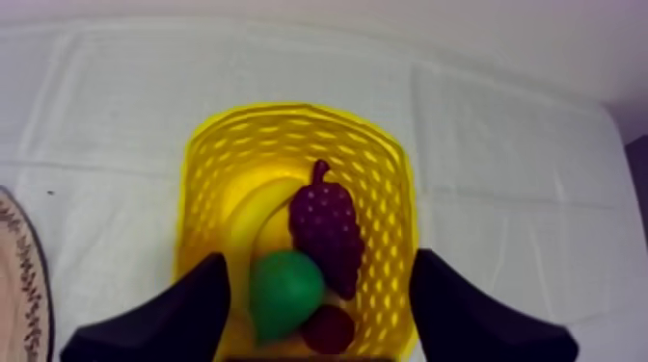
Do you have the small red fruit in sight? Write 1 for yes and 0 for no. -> 1
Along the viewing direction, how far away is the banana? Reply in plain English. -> 0.348 m from the camera.
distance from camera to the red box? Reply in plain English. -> I don't see a red box.
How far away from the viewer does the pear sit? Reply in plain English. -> Close to 0.277 m.
